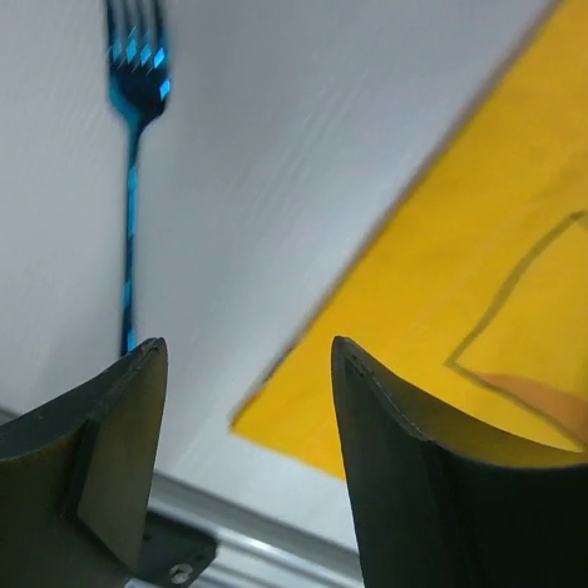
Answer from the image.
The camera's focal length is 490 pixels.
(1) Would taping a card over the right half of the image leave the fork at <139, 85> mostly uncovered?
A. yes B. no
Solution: A
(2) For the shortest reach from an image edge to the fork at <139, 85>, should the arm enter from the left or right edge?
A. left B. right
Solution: A
